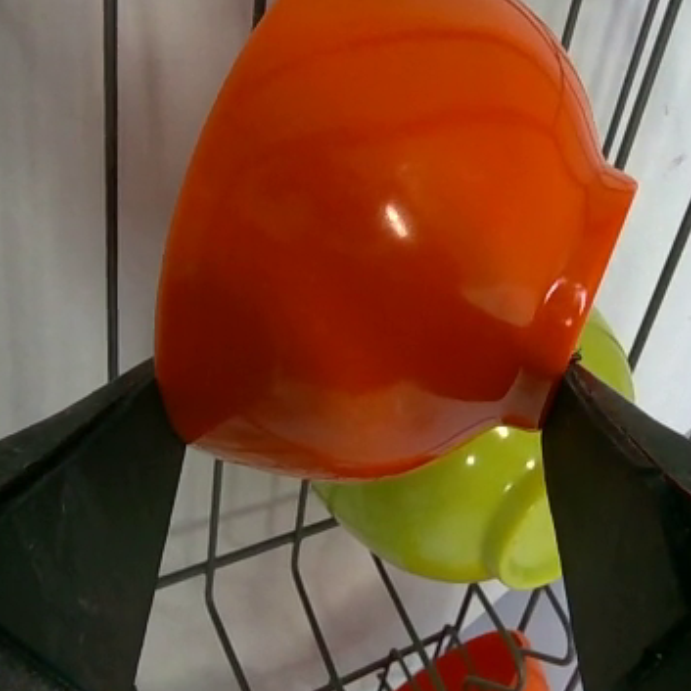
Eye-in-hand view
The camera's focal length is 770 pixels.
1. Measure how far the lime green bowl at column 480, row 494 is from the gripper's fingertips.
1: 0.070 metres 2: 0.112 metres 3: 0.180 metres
1
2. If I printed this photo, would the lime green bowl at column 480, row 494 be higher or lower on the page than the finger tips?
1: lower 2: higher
1
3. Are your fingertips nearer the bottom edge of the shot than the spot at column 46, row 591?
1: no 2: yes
1
